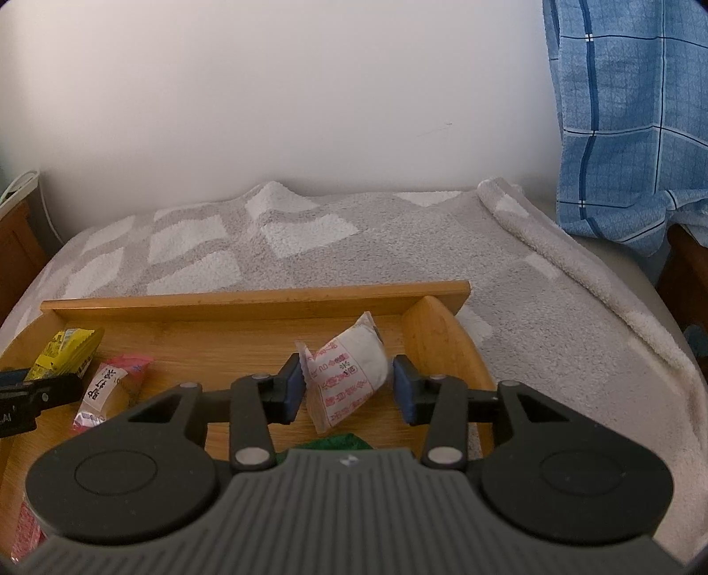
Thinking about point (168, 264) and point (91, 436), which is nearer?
point (91, 436)

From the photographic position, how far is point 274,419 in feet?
0.30

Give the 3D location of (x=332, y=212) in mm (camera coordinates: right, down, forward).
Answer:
(-18, -73, 344)

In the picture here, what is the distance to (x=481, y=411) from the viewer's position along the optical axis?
85 millimetres

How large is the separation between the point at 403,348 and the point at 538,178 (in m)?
0.33

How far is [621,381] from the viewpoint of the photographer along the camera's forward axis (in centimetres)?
15.3

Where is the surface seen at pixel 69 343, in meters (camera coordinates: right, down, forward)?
(-0.183, 0.041, 0.155)

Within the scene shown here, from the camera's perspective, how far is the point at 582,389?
157 mm

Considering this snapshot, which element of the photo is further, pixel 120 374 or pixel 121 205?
pixel 121 205

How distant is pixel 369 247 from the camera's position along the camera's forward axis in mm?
284

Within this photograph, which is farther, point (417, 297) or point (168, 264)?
point (168, 264)

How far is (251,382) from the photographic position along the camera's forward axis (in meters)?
0.09

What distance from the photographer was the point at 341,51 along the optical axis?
0.976ft

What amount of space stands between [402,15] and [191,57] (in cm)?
24.8

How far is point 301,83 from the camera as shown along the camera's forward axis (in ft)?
1.07

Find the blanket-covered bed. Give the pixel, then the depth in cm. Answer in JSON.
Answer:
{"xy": [398, 239], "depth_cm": 29.2}

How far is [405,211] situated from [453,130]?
0.405 feet

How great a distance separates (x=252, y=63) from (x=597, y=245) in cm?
43.0
